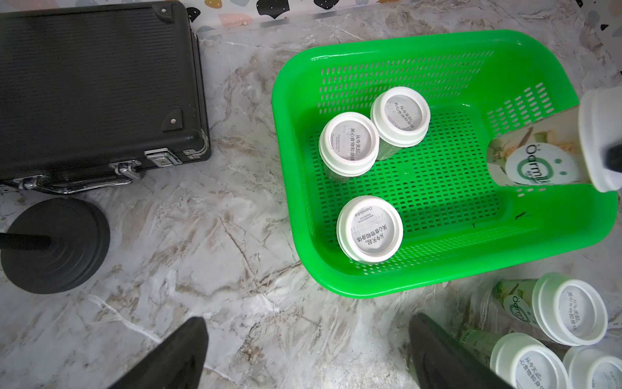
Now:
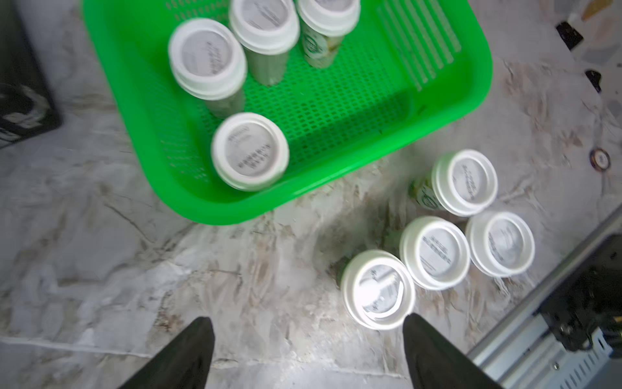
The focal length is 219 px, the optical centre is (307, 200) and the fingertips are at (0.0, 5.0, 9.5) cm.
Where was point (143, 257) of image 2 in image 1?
[243, 285]
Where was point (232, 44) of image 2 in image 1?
[374, 138]
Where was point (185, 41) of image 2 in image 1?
[336, 125]
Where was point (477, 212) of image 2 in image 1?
[579, 346]
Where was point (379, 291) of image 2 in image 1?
out of view
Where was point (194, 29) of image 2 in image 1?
[346, 119]
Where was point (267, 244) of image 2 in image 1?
[349, 305]
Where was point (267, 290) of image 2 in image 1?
[341, 350]
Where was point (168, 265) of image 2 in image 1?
[262, 299]
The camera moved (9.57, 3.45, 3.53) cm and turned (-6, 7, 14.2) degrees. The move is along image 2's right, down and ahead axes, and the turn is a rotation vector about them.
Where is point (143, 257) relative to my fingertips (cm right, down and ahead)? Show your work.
Match in image 1: (243, 285)
Lens distortion: small
Without the rotation = (243, 285) rotated by (6, -7, -14.2) degrees = (237, 279)
Parallax in x = 237 - 143 = 94 px
Pixels from centre = 237 - 307 = -70 px
Depth = (focal length * move right - pixels from centre * move ahead) / parallax = (219 * 9.57 - (-70) * 3.53) / 94 = (2095.83 - (-247.1)) / 94 = 2342.93 / 94 = 24.9 cm
Right of the camera ~ -18.7 cm
Down from the camera ~ 6.1 cm
Offset = (right, down, depth) - fingertips = (-18.7, 6.1, 24.9) - (0.0, 5.0, 9.5) = (-18.7, 1.1, 15.4) cm
If I closed now, would that point be between the fingertips? no
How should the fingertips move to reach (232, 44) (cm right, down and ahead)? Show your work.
Match in image 1: (374, 138)
Lens distortion: small
Without the rotation = (374, 138) rotated by (6, -7, -14.2) degrees = (328, 103)
Parallax in x = 328 - 232 = 96 px
Pixels from centre = 328 - 307 = 21 px
Depth = (focal length * move right - pixels from centre * move ahead) / parallax = (219 * 9.57 - 21 * 3.53) / 96 = (2095.83 - 74.13) / 96 = 2021.7 / 96 = 21.1 cm
Right of the camera ~ -7.2 cm
Down from the camera ~ -14.1 cm
Offset = (right, down, depth) - fingertips = (-7.2, -14.1, 21.1) - (0.0, 5.0, 9.5) = (-7.2, -19.1, 11.6) cm
If I closed now, would that point be between the fingertips? no
